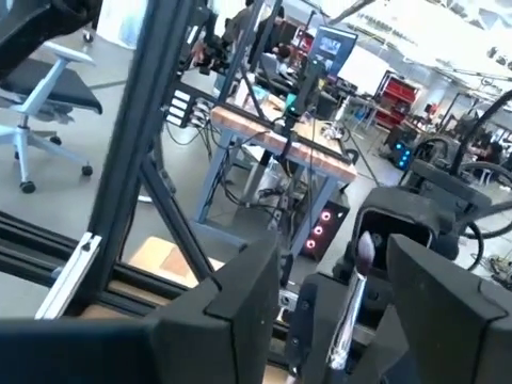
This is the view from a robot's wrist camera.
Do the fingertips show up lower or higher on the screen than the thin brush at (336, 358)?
higher

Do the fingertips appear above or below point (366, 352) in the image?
above

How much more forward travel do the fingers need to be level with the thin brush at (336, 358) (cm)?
2.0

